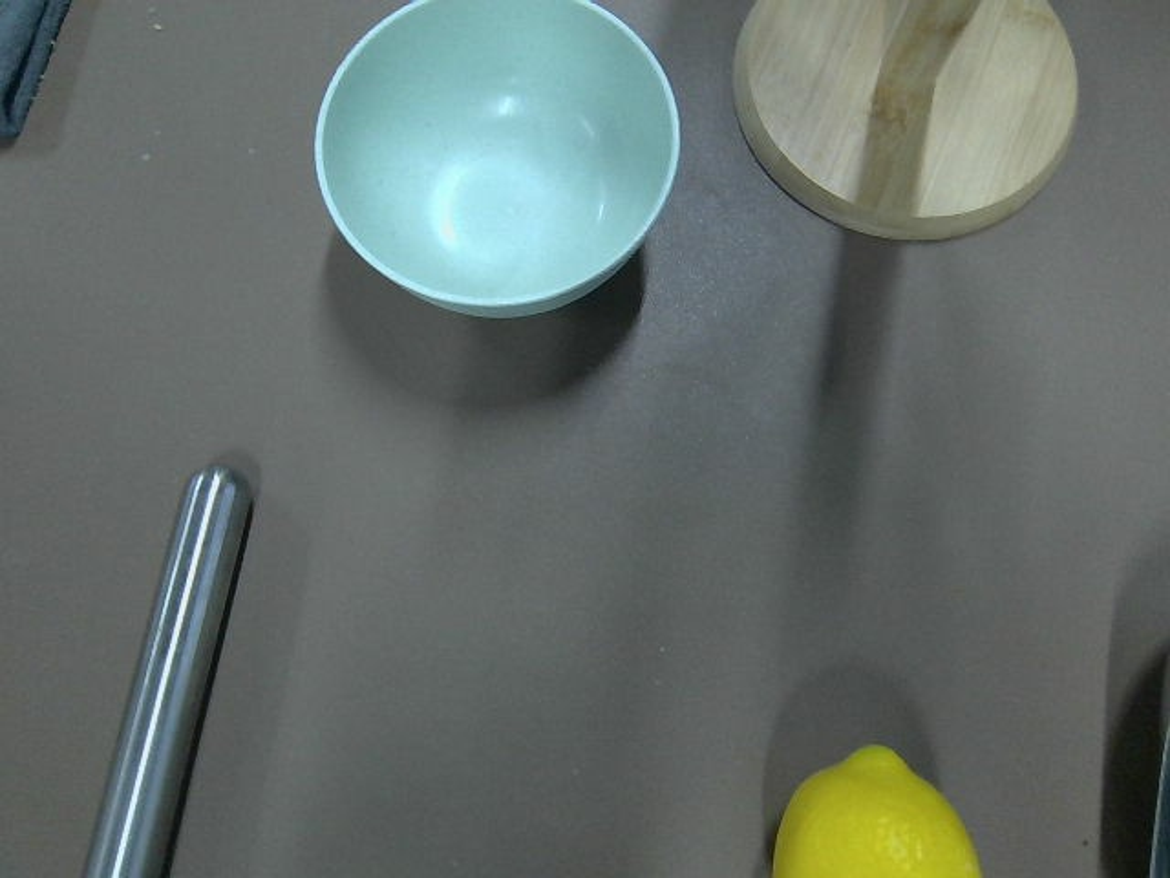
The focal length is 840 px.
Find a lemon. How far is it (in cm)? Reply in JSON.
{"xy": [878, 825], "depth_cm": 25.5}
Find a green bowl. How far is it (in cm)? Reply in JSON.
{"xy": [496, 154], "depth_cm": 36.6}
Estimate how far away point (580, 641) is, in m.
0.32
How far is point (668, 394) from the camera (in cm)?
34.6
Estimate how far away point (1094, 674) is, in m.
0.32
